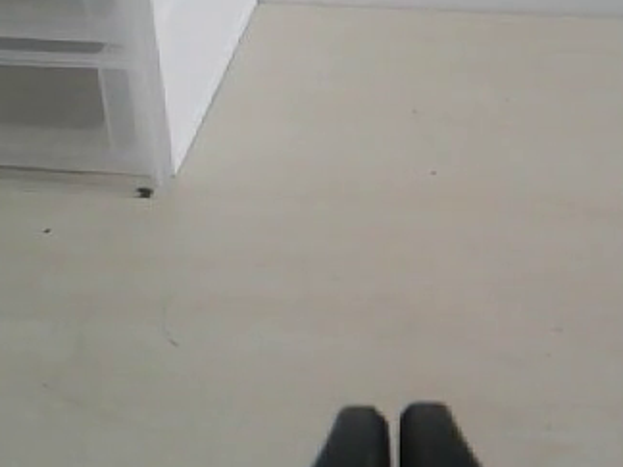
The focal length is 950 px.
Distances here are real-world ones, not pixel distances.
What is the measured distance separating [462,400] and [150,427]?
0.382ft

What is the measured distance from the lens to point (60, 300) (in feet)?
1.38

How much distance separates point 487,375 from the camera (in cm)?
37.1

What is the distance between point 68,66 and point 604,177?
27.3 centimetres

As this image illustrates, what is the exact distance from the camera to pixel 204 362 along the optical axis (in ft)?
1.26

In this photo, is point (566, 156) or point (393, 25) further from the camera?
point (393, 25)

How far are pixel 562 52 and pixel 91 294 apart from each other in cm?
35.0

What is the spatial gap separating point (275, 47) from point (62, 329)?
28.5 centimetres

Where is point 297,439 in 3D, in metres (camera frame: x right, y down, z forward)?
(-0.005, 0.075, 0.350)

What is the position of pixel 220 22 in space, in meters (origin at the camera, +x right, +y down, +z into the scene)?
(-0.054, -0.127, 0.575)

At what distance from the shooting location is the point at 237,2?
0.62m

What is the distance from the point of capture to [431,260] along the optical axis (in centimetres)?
43.4

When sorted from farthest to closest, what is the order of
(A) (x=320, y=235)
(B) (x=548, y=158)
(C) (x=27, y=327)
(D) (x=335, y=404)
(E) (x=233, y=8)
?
(E) (x=233, y=8), (B) (x=548, y=158), (A) (x=320, y=235), (C) (x=27, y=327), (D) (x=335, y=404)

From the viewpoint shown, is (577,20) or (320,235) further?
(577,20)

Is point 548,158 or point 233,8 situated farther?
point 233,8

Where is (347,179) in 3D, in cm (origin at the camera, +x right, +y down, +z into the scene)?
(1.9, -2.8, 49.2)

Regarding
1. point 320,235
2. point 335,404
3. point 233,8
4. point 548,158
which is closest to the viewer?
point 335,404

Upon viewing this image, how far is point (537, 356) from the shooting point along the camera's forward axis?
0.38m

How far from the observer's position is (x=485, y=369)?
14.70 inches

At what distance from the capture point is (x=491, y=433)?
13.65 inches

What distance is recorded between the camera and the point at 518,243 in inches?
17.40

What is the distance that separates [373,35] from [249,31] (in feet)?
0.28

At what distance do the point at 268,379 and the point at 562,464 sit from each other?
11.7cm
